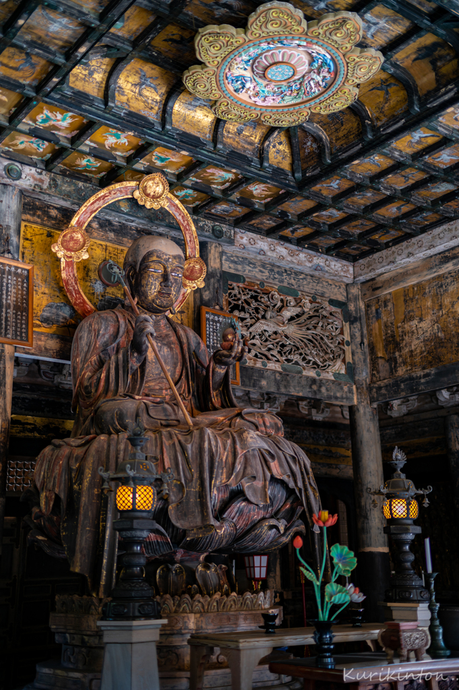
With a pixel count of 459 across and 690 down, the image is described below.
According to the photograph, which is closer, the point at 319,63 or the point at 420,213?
the point at 319,63

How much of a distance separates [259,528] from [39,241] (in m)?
3.00

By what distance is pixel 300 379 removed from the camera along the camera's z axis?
263 inches

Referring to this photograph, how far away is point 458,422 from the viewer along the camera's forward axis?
801 centimetres

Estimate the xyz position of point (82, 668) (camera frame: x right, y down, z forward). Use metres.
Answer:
(-0.88, 1.95, 3.98)

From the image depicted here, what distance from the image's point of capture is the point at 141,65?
4.92 metres

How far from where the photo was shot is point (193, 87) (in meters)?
4.81

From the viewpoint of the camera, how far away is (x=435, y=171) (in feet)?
18.8

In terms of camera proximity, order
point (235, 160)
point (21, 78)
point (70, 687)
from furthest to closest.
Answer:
point (235, 160), point (21, 78), point (70, 687)

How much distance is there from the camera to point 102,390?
16.2ft

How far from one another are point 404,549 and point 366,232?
3562mm

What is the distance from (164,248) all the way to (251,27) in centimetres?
186

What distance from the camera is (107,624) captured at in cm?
313

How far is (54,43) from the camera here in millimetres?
4406

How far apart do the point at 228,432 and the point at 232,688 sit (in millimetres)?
1667

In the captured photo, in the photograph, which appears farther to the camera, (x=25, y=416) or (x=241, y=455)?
(x=25, y=416)

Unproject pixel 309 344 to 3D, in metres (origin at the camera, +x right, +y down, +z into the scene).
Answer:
(0.82, 0.00, 6.86)

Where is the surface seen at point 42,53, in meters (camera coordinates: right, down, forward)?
(-1.23, -1.92, 4.37)

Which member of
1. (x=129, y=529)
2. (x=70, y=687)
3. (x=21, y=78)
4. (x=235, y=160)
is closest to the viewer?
(x=129, y=529)

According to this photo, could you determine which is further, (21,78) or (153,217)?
(153,217)

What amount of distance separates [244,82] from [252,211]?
1.86 meters

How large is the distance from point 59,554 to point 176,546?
87 centimetres

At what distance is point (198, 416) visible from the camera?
4914mm
